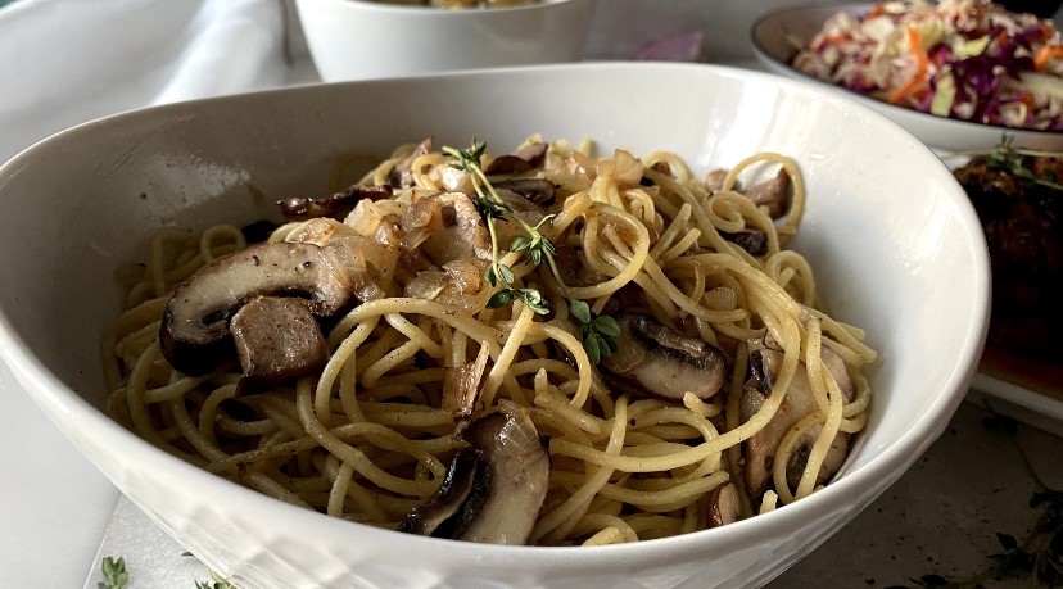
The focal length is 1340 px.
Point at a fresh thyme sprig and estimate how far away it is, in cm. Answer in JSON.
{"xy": [535, 257], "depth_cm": 25.9}
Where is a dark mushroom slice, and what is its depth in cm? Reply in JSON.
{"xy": [239, 286], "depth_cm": 26.6}
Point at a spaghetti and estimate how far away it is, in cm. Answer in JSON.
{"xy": [527, 354], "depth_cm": 26.7}
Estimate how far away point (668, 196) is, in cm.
30.5
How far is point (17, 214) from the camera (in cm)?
24.9
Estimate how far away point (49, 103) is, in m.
0.368
